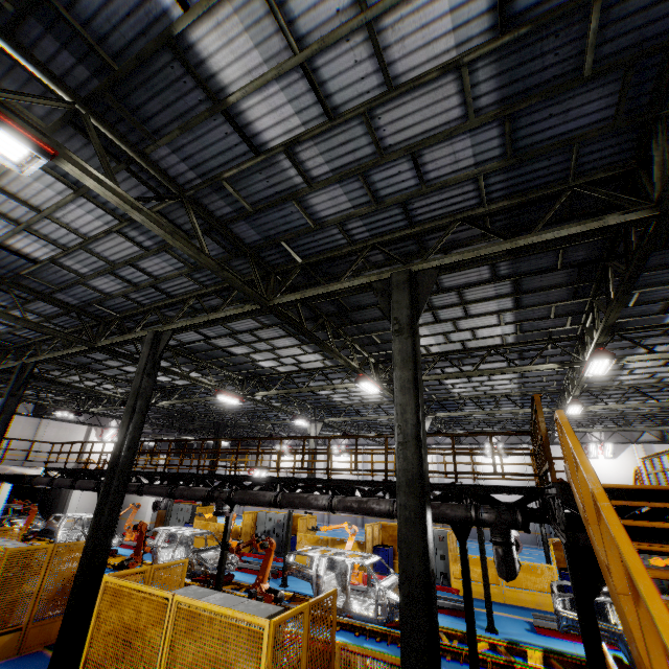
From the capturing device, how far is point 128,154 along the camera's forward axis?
5691 mm

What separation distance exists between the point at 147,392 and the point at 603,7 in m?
11.4

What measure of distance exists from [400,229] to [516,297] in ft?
14.8

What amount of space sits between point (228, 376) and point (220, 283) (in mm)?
8651

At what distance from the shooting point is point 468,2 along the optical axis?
152 inches

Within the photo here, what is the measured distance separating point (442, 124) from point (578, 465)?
5.13m

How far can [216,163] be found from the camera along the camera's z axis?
5.99m

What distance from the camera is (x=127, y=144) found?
18.4 ft

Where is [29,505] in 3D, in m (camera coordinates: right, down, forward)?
(-15.04, 8.44, 16.52)

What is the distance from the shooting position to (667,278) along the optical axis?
8516mm

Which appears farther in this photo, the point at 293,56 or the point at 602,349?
the point at 602,349

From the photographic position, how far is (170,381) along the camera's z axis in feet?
64.3

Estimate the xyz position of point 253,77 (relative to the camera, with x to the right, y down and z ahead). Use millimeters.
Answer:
(-1134, -3593, 4684)

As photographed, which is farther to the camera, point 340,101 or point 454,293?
point 454,293

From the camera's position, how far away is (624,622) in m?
2.88

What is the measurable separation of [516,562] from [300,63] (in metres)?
10.5

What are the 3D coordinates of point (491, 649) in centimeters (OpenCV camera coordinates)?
(441, 883, 937)

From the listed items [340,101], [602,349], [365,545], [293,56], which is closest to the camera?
[293,56]

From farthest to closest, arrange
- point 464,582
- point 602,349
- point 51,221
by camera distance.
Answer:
point 602,349, point 464,582, point 51,221

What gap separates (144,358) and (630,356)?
1505 cm

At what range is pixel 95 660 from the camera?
6121mm

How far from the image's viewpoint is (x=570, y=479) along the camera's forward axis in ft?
15.6

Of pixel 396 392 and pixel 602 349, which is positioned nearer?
pixel 396 392
